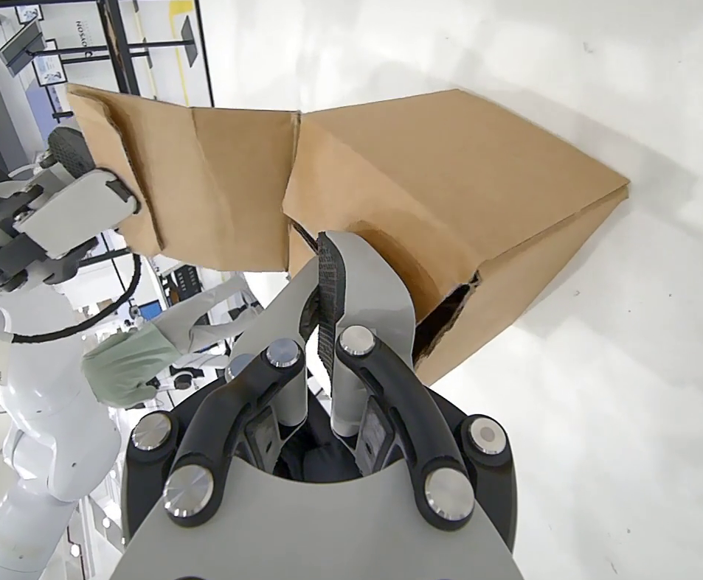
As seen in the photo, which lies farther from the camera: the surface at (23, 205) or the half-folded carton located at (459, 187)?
The surface at (23, 205) is deeper.
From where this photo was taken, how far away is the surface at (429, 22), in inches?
The camera is 5.5in from the surface at (429, 22).
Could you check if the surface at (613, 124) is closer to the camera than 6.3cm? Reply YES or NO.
NO
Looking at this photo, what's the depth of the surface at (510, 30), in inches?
The camera is 4.6in from the surface at (510, 30).
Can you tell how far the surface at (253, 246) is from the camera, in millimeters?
Depth: 156mm.
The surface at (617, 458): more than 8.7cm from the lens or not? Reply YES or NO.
YES
